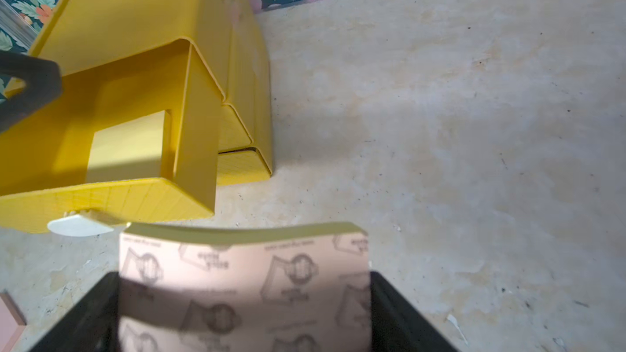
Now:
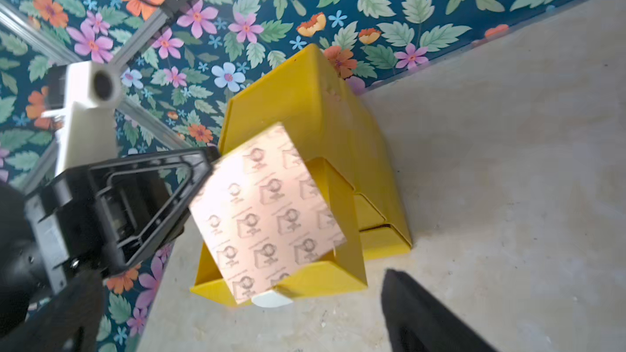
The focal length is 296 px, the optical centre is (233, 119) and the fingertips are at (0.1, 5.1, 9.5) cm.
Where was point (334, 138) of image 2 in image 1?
[211, 28]
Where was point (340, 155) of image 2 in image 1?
[213, 51]
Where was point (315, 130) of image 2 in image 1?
[188, 6]
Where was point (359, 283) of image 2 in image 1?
[203, 209]
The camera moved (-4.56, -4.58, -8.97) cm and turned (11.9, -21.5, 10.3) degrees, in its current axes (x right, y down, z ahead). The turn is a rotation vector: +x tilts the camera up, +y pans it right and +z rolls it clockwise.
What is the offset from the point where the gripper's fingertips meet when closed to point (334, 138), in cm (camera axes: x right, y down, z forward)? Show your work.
Same point in image 1: (211, 28)
Lens distortion: small, but non-square pixels can throw off triangulation
Depth by eye ≈ 33.5 cm
Right of the camera ≈ 11.4 cm
Down from the camera ≈ 2.0 cm
Offset = (right, down, depth) - fingertips = (11.4, 2.0, 33.5) - (0.1, 5.1, 9.5) = (11.3, -3.1, 24.0) cm
If I closed now, would that point be between the fingertips? no
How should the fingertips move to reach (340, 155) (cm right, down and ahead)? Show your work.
Same point in image 1: (213, 51)
Lens distortion: small, but non-square pixels can throw off triangulation
Depth by eye ≈ 33.0 cm
Right of the camera ≈ 11.8 cm
Down from the camera ≈ 3.7 cm
Offset = (right, down, depth) - fingertips = (11.8, 3.7, 33.0) - (0.1, 5.1, 9.5) = (11.7, -1.4, 23.5) cm
If I closed now, would that point be between the fingertips? no
